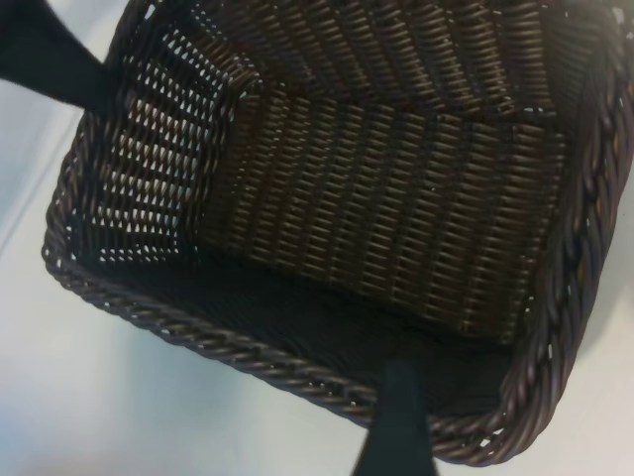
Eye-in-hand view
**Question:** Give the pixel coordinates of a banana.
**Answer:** I don't see any banana in this image.

**Question:** How far from the camera would you say the spot at pixel (15, 281) is?
**Answer:** 49.6 centimetres from the camera.

**Question:** Okay, the spot at pixel (128, 22) versus the spot at pixel (21, 335): which one's closer to the camera?
**Answer:** The spot at pixel (128, 22) is nearer.

**Question:** Where in the image can you see the basket?
**Answer:** (375, 197)

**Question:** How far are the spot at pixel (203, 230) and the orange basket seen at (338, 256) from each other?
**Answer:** I'd need a view that shows the orange basket, and this one doesn't.

